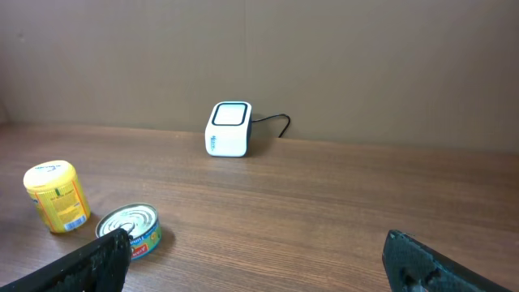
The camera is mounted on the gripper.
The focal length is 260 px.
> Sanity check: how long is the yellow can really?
It comes to about 0.101m.
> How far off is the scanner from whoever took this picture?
0.547m or so.
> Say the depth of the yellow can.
About 0.341m from the camera.
